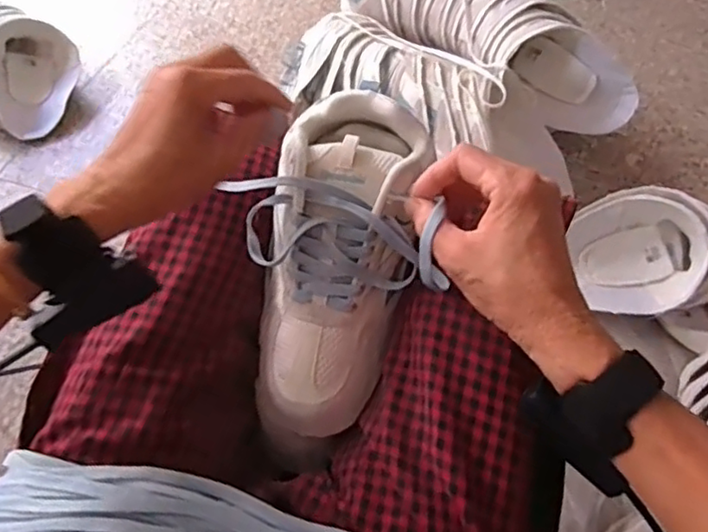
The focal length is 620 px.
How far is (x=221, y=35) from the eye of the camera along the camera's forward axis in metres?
1.248

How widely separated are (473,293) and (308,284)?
133mm

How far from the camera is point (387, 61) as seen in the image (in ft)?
2.720

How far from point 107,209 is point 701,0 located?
1.486 m

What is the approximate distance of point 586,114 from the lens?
0.938 m

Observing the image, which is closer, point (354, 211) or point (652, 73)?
point (354, 211)

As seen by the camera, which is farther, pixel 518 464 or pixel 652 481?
pixel 518 464

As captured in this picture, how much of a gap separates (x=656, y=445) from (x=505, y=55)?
70.0 centimetres

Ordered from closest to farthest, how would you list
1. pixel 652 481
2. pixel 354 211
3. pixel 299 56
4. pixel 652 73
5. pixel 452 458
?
pixel 652 481 < pixel 452 458 < pixel 354 211 < pixel 299 56 < pixel 652 73

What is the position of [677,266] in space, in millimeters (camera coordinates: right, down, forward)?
(461, -3, 868)

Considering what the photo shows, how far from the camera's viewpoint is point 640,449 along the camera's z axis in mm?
307

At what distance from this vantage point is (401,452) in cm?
40.5

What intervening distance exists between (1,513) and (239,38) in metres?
1.053

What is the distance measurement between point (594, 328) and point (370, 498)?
0.571ft

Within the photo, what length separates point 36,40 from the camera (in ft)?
3.690

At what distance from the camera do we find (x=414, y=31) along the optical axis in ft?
3.126

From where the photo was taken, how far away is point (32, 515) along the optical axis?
387 millimetres

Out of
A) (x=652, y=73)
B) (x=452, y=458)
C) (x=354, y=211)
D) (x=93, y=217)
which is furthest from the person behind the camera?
(x=652, y=73)

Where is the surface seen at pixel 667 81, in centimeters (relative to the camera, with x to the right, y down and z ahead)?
(63.4, -37.1, 117.1)

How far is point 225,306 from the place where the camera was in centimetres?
45.2

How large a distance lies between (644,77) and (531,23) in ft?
1.485

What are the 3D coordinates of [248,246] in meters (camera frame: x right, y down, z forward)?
(-0.075, -0.017, 0.452)
